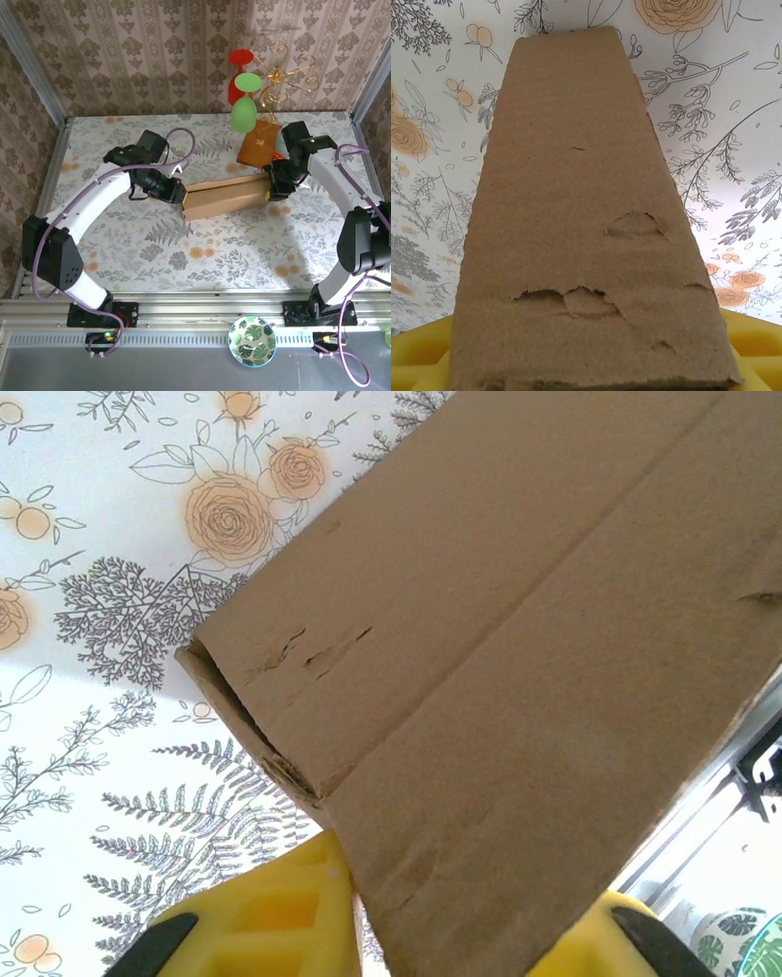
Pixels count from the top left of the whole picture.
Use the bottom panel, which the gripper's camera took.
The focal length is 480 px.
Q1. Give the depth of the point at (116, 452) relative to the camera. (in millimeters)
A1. About 203mm

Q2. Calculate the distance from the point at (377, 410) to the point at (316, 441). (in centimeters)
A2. About 3.8cm

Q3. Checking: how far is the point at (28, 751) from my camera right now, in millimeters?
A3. About 201mm

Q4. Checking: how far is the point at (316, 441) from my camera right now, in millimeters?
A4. About 235mm

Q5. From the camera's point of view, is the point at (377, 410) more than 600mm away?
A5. No

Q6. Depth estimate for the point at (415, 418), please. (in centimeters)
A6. About 25.4cm

